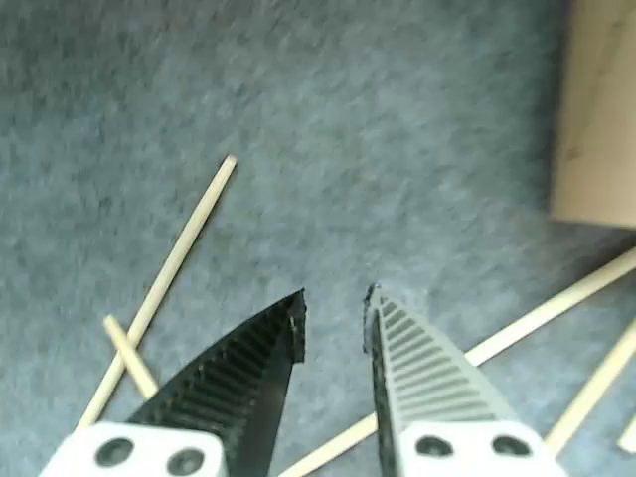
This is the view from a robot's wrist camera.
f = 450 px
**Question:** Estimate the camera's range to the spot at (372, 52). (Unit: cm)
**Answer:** Roughly 16.8 cm.

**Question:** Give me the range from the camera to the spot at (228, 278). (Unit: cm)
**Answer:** Roughly 17.5 cm.

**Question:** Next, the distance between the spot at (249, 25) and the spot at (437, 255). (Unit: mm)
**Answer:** Roughly 114 mm.

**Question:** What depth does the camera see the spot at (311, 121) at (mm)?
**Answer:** Roughly 171 mm.

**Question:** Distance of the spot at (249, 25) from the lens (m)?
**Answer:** Roughly 0.174 m.

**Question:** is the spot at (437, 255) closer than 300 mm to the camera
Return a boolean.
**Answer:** True

